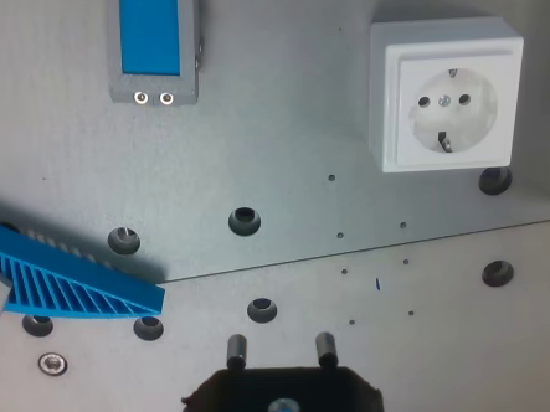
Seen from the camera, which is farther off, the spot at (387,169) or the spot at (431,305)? The spot at (431,305)
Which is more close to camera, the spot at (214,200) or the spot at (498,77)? The spot at (498,77)
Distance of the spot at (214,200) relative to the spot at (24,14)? 135 millimetres
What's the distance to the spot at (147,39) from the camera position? 344 millimetres
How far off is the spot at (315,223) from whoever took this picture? 430 millimetres
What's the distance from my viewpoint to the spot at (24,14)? 377 millimetres
